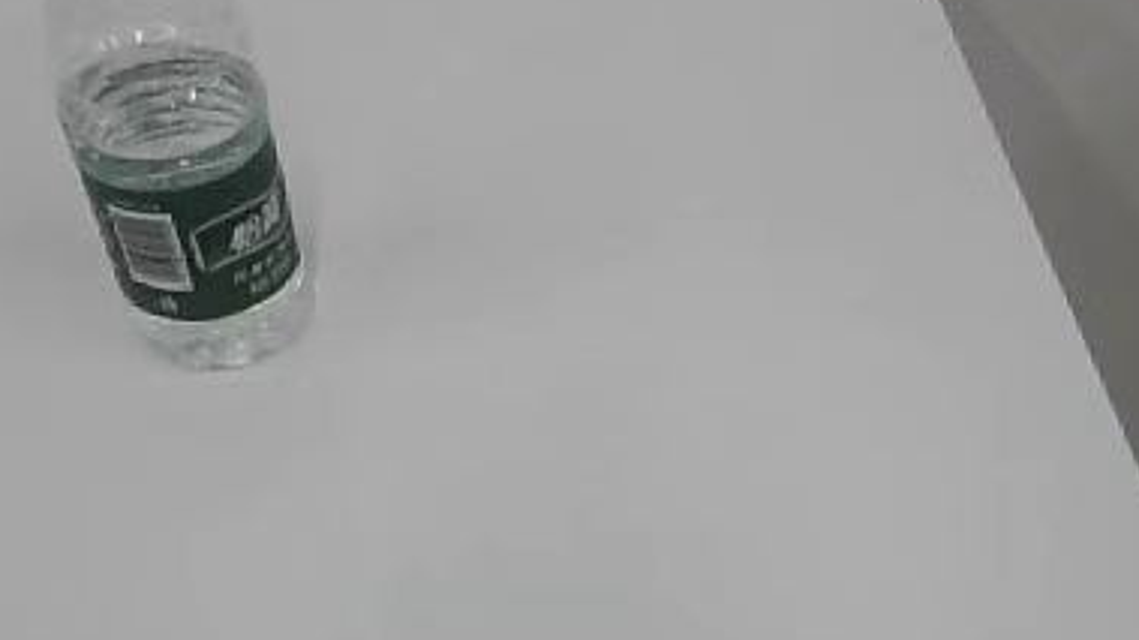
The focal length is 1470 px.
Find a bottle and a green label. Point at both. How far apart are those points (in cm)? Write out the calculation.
Bottle: pixel (151, 52), depth ≈ 41.6 cm
Green label: pixel (202, 253), depth ≈ 45.5 cm
Gap in the image plane ≈ 5.1 cm
Depth gap = 45.5 − 41.6 = 3.9 cm
Total distance = √(gap in the image plane² + depth gap²) = √(5.1² + 3.9²) = 6.4 cm
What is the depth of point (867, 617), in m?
0.435
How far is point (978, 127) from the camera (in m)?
0.597
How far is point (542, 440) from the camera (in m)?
0.478
